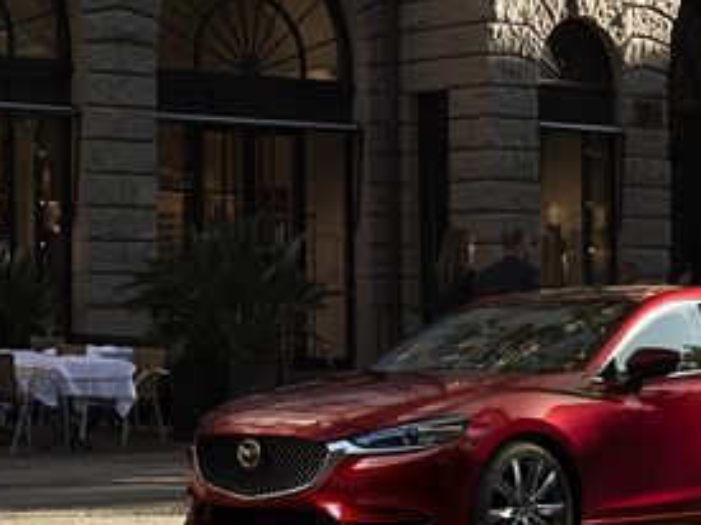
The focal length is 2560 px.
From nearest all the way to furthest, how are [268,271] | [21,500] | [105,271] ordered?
1. [21,500]
2. [268,271]
3. [105,271]

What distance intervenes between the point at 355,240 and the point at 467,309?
55.2 ft

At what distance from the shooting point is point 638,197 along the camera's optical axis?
3308 cm

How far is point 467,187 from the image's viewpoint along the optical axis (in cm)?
3101

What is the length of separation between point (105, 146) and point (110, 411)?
3.75 metres

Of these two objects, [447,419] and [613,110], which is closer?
[447,419]

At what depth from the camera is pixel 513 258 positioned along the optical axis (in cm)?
2080

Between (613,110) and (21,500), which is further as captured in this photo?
(613,110)

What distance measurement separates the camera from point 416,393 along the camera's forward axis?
42.8ft

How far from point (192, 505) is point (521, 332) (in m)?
2.07

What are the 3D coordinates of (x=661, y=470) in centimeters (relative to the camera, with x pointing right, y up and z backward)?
(163, -109, -1365)

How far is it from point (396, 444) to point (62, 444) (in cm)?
1148

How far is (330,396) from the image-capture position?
519 inches

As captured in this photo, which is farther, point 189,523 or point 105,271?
point 105,271

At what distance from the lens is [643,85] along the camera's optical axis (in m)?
33.0

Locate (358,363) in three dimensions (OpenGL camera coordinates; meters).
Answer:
(0.09, -1.22, -31.13)

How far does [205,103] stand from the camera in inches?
1178

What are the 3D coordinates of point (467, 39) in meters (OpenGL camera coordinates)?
(1.40, 2.67, -30.78)

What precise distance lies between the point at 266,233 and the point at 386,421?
15.5m

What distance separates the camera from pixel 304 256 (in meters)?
31.5

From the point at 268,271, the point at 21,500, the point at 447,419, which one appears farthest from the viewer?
the point at 268,271

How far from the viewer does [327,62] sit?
31.5m

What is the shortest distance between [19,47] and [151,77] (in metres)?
1.64
